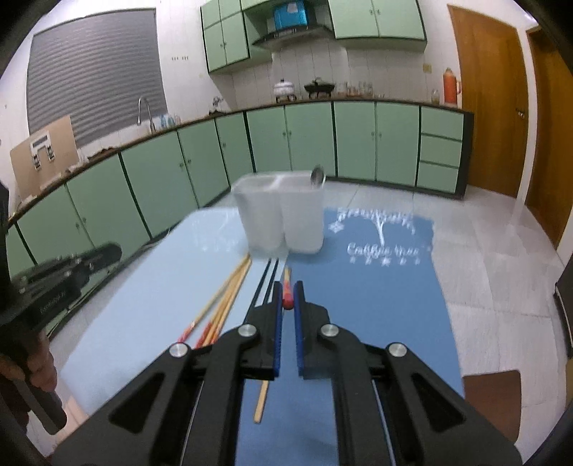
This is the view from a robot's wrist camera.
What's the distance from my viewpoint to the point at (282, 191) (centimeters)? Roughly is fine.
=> 32
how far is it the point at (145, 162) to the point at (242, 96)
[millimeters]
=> 1830
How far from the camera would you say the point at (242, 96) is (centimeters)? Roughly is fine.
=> 245
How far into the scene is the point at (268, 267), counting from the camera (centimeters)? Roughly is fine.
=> 36
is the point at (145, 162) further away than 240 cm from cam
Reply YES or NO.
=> NO
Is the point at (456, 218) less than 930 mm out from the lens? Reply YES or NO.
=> NO
